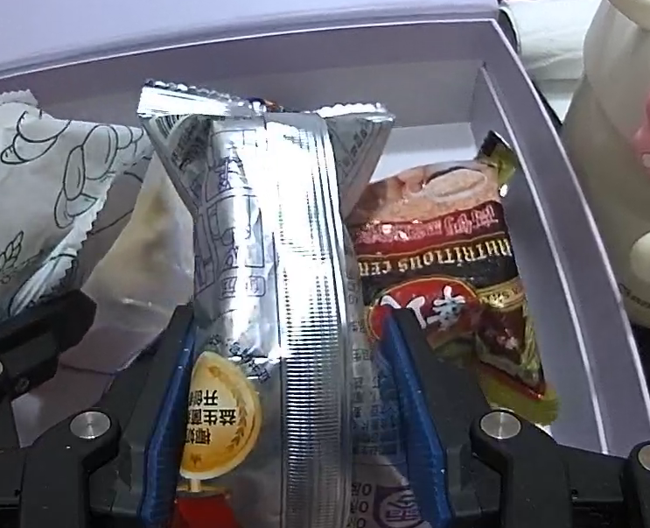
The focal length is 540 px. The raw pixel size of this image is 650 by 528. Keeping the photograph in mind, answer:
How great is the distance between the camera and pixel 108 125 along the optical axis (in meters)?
0.13

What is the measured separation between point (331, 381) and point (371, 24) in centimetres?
13.6

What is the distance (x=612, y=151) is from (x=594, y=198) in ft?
0.06

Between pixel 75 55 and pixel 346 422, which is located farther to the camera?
pixel 75 55

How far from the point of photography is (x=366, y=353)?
0.10 meters

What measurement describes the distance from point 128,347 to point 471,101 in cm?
16.4

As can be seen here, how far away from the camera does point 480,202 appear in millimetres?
147

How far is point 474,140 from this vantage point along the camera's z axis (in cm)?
21.6

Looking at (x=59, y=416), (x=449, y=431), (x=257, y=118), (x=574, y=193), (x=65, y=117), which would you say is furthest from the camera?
(x=65, y=117)

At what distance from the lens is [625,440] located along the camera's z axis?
0.11m

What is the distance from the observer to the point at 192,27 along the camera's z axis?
0.584 ft

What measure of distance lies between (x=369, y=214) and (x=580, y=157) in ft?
0.22

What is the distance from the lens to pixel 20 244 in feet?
0.39

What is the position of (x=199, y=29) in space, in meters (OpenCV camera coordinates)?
(-0.045, -0.084, 0.178)

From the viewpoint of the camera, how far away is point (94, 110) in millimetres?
200

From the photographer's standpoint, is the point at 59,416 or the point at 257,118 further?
the point at 59,416

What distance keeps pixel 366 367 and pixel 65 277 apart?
83 mm

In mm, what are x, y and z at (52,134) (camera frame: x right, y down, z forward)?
(-69, -31, 121)

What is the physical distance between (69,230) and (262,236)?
5.7cm

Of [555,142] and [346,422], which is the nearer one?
[346,422]

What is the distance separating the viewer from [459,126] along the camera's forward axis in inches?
8.69

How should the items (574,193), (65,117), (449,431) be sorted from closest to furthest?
(449,431) < (574,193) < (65,117)

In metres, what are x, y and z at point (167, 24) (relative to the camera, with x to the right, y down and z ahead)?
(-0.058, -0.087, 0.178)
